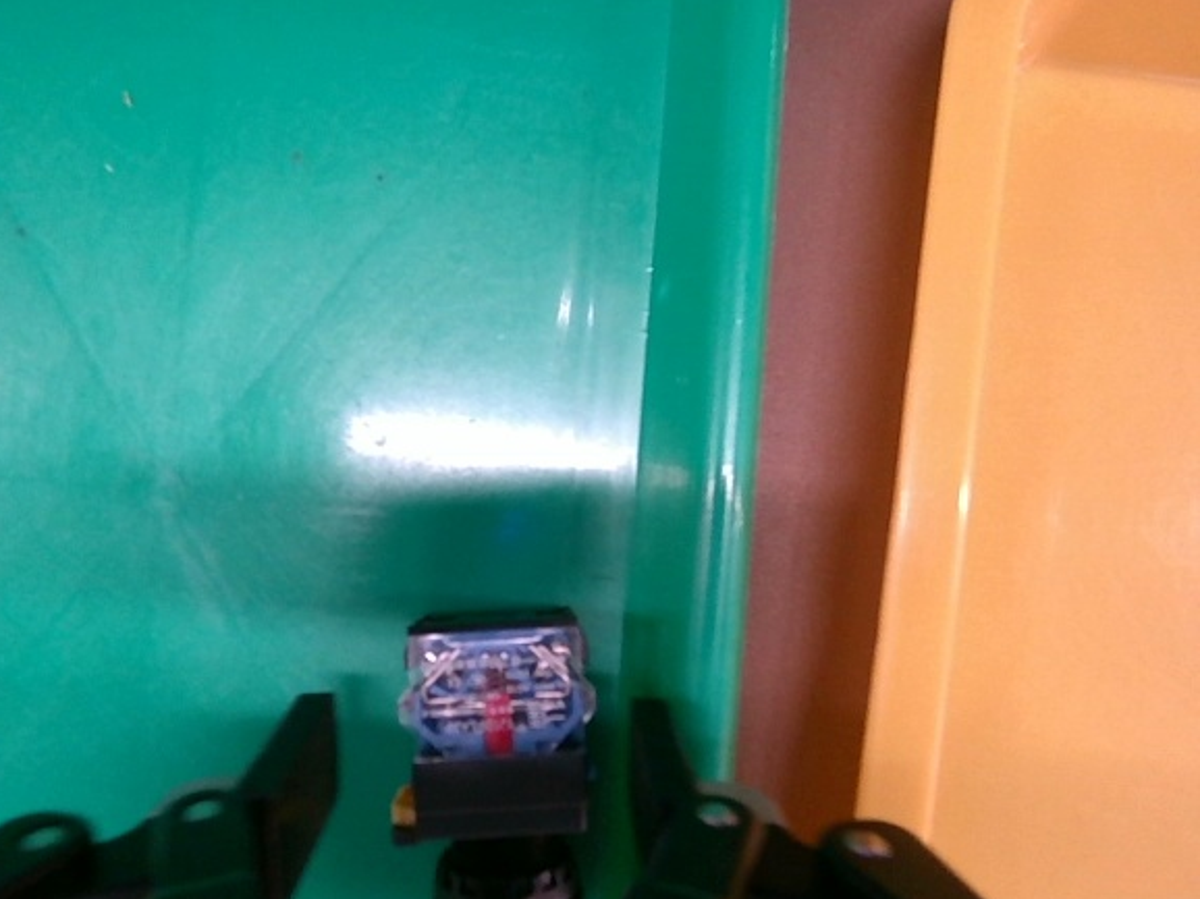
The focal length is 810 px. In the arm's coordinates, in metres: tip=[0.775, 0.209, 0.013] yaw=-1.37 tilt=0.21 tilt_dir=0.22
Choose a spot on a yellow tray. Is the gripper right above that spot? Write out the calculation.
Yellow tray: at (1055, 468)
Where the gripper would land: (488, 740)
Error right in the picture ≈ 0.128 m
Error up in the picture ≈ 0.054 m
Picture right, in the arm's axes = (cos(yaw), sin(yaw)) = (cos(-1.37), sin(-1.37)) = (0.199, -0.980)
Picture up, in the arm's axes = (-sin(yaw), cos(yaw)) = (0.980, 0.199)
Move = error right × picture right + error up × picture up = 0.128 × (0.199, -0.980) + 0.054 × (0.980, 0.199) = (0.078, -0.115) m
Target = tip + move = (0.775, 0.209) + (0.078, -0.115) = (0.853, 0.094) m
Length of the move = √(0.078² + (-0.115)²) = 0.139 m
Lined up (within 0.02 m)? 0.139 ≥ 0.02, so no
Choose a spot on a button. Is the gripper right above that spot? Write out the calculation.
Button: at (495, 704)
Where the gripper would land: (488, 740)
Error right in the picture ≈ 0.002 m
Error up in the picture ≈ 0.010 m
Picture right, in the arm's axes = (cos(yaw), sin(yaw)) = (cos(-1.37), sin(-1.37)) = (0.199, -0.980)
Picture up, in the arm's axes = (-sin(yaw), cos(yaw)) = (0.980, 0.199)
Move = error right × picture right + error up × picture up = 0.002 × (0.199, -0.980) + 0.010 × (0.980, 0.199) = (0.010, 0.000) m
Target = tip + move = (0.775, 0.209) + (0.010, 0.000) = (0.785, 0.209) m
Length of the move = √(0.010² + 0.000²) = 0.010 m
Lined up (within 0.02 m)? 0.010 < 0.02, so yes
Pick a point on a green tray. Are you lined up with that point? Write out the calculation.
Green tray: at (183, 362)
Where the gripper would land: (488, 740)
Error right in the picture ≈ -0.069 m
Error up in the picture ≈ 0.081 m
Picture right, in the arm's axes = (cos(yaw), sin(yaw)) = (cos(-1.37), sin(-1.37)) = (0.199, -0.980)
Picture up, in the arm's axes = (-sin(yaw), cos(yaw)) = (0.980, 0.199)
Move = error right × picture right + error up × picture up = -0.069 × (0.199, -0.980) + 0.081 × (0.980, 0.199) = (0.066, 0.084) m
Target = tip + move = (0.775, 0.209) + (0.066, 0.084) = (0.841, 0.293) m
Length of the move = √(0.066² + 0.084²) = 0.107 m
Lined up (within 0.02 m)? 0.107 ≥ 0.02, so no
